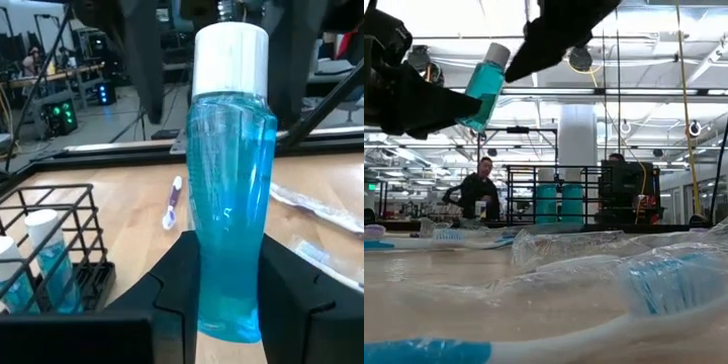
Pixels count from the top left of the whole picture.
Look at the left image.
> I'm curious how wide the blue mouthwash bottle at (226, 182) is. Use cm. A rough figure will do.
2
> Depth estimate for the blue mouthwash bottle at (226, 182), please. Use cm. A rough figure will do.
9
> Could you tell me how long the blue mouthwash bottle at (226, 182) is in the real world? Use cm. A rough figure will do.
9
